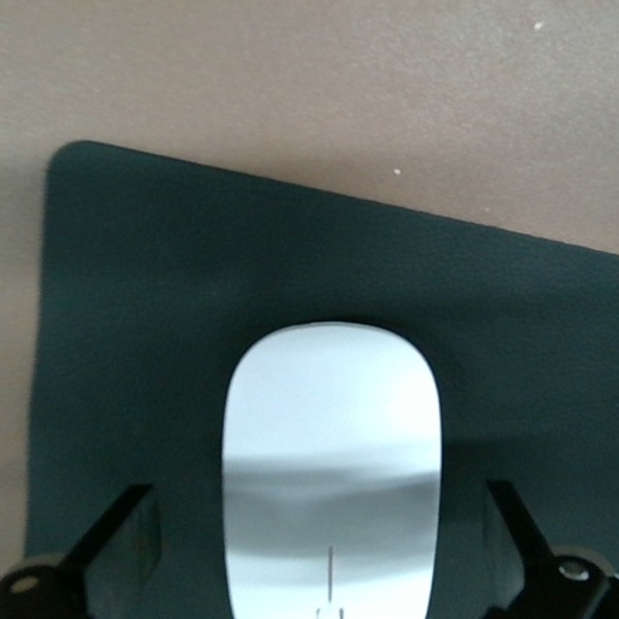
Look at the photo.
- What distance is the mouse from the robot's fingertips (m)?
= 0.024
